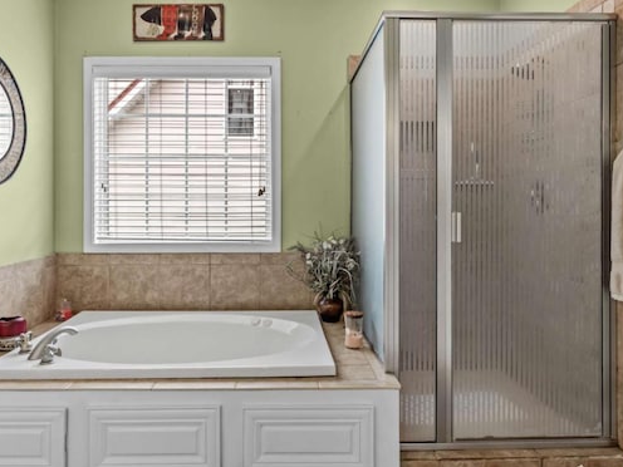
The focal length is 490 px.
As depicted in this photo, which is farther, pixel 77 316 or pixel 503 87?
pixel 77 316

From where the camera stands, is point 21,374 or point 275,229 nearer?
point 21,374

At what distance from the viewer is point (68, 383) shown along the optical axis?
1.98m

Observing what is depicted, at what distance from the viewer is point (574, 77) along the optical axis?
2.19 meters

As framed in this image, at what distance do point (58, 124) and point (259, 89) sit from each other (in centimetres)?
131

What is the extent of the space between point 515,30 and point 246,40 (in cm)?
166

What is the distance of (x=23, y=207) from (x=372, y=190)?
1945mm

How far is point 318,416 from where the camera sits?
6.60ft

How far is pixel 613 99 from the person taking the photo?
7.20 ft

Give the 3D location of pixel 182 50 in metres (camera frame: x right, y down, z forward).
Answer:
(-0.82, -1.16, 3.11)

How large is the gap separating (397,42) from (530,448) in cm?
185

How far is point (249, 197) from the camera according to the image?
320cm

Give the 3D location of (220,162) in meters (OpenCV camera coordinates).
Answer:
(-0.59, -0.46, 3.18)

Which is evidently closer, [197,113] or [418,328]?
[418,328]

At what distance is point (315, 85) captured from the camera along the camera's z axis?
316cm

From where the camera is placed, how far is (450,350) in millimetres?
2169

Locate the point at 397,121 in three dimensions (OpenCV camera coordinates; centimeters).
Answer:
(37, -48, 214)

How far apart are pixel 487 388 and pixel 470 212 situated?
767mm

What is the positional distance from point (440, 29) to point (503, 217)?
85 cm

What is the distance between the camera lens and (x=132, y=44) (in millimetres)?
3103

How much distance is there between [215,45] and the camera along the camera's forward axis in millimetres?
3121
